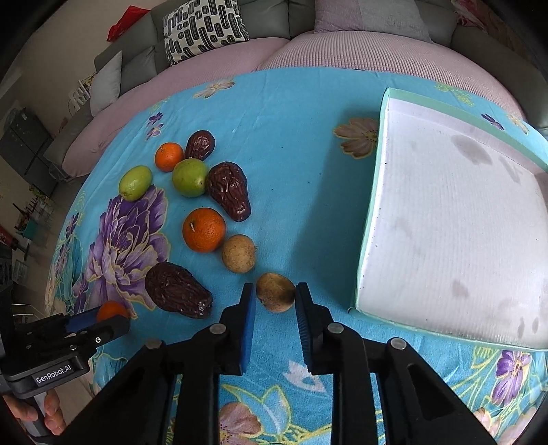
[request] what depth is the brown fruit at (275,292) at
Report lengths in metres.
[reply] 0.122 metres.
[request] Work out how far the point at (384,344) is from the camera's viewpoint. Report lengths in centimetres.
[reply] 7.1 centimetres.
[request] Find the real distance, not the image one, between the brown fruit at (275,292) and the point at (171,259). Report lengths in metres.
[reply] 0.103 metres.
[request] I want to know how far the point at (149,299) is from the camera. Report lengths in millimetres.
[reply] 159 millimetres.
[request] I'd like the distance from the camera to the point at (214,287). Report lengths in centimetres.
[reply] 14.9 centimetres.
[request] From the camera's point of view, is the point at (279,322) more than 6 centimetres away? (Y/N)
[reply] Y.
